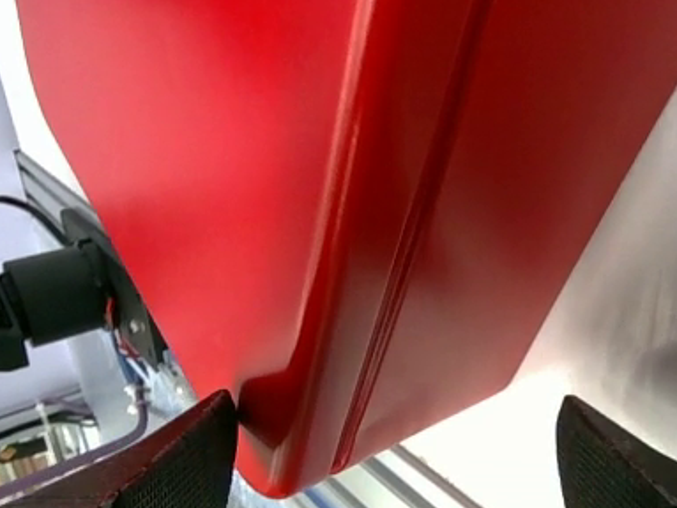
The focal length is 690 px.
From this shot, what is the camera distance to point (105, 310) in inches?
19.94

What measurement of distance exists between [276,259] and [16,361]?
1.398ft

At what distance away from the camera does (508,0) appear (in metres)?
0.08

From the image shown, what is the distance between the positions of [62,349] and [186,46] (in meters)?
0.81

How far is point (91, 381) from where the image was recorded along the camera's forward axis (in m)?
0.78

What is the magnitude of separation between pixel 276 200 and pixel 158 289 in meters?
0.08

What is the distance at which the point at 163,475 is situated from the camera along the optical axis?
10.1cm

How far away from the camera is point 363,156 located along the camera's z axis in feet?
0.28

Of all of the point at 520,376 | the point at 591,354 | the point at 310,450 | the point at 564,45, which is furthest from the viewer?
the point at 520,376

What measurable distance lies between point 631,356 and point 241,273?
0.08m

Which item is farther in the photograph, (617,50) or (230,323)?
(230,323)

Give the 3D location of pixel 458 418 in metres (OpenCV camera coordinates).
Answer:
(0.035, 0.048, 0.196)

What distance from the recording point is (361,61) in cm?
8.0

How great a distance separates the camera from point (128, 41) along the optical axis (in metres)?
0.14

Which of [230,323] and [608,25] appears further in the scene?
[230,323]

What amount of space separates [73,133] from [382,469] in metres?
0.15

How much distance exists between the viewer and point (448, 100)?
3.49 inches

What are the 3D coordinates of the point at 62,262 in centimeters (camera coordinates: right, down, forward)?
(-18.8, 0.7, 49.6)

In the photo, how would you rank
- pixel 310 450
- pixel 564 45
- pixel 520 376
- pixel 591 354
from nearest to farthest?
1. pixel 564 45
2. pixel 310 450
3. pixel 591 354
4. pixel 520 376

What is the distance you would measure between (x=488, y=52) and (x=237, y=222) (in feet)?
0.17

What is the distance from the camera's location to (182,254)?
0.15 metres

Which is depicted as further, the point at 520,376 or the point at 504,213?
the point at 520,376

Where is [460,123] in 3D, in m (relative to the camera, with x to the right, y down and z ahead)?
(0.016, -0.017, 0.092)
